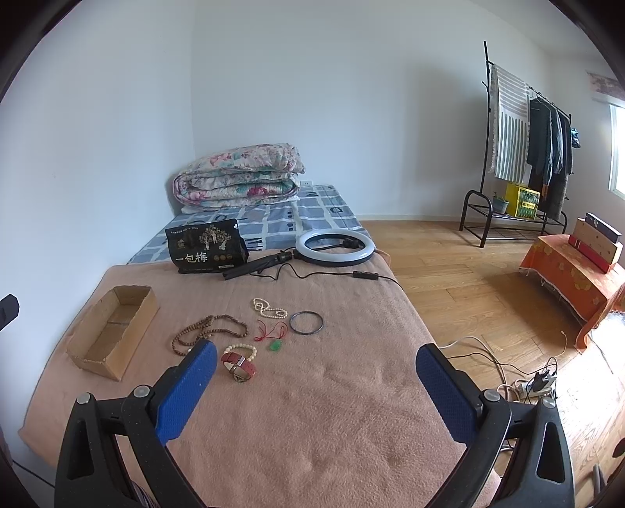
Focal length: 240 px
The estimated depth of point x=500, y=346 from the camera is 73.7 centimetres.
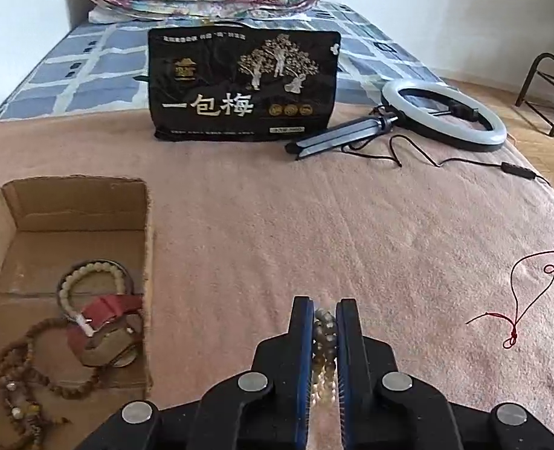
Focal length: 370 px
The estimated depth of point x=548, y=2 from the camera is 143.1 centimetres.
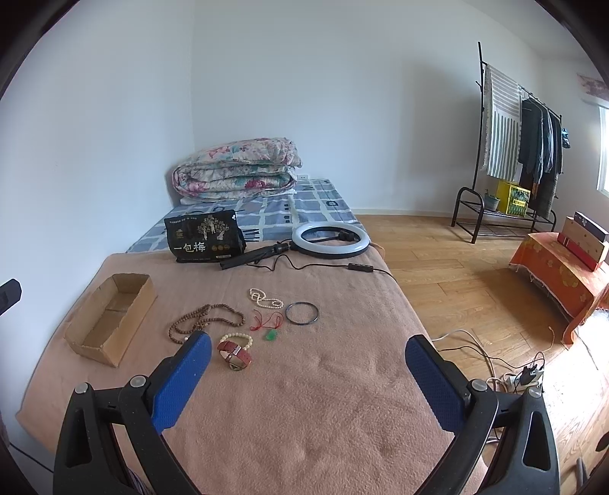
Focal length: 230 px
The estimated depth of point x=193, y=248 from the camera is 63.9 centimetres.
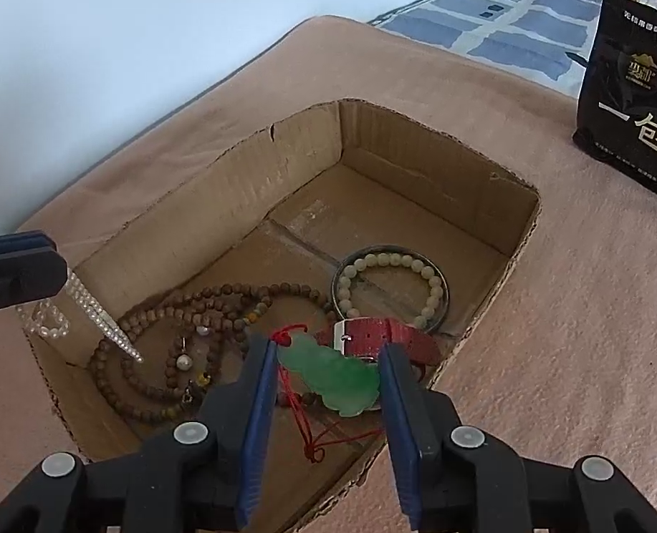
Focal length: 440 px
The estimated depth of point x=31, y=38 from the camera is 26.9 centimetres.
